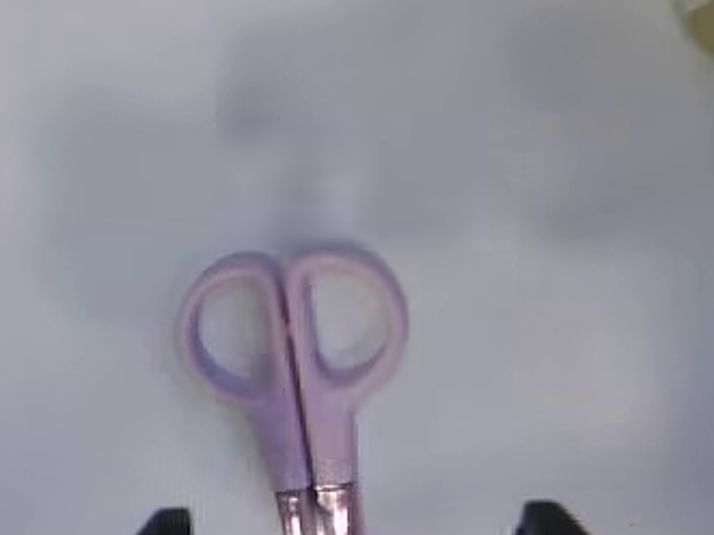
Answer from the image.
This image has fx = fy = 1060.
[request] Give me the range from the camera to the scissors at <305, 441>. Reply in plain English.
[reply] Roughly 250 mm from the viewpoint.
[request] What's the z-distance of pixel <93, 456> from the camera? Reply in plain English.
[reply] That's 256 mm.
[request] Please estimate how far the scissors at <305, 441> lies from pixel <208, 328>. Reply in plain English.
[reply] Straight line: 35 mm.
